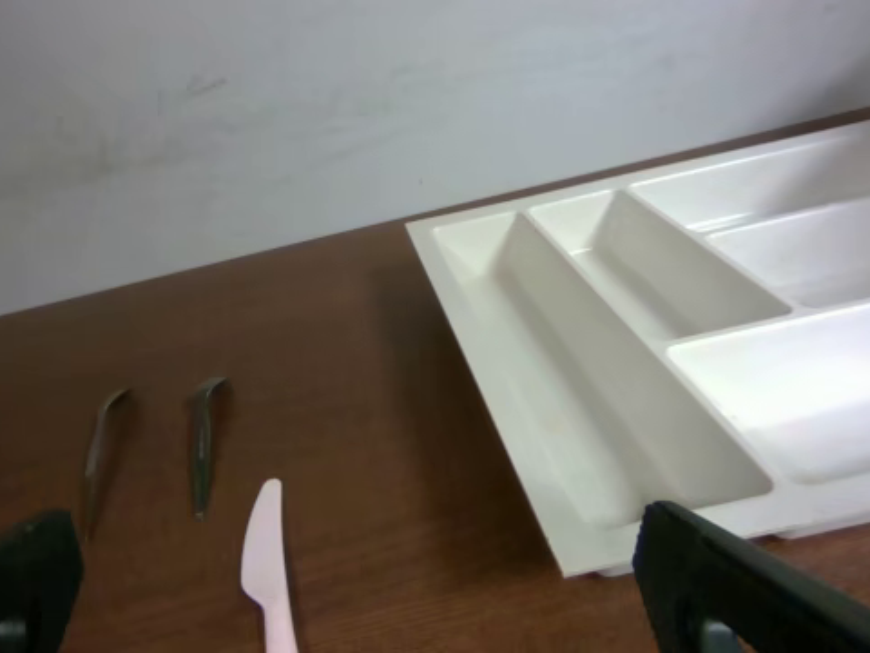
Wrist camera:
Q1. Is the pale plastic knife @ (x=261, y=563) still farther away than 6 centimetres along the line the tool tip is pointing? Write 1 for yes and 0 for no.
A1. 1

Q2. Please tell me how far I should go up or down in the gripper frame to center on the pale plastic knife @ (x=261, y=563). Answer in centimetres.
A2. Move the gripper 16 centimetres down.

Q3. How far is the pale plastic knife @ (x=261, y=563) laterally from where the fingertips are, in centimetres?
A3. Maybe 5 centimetres left.

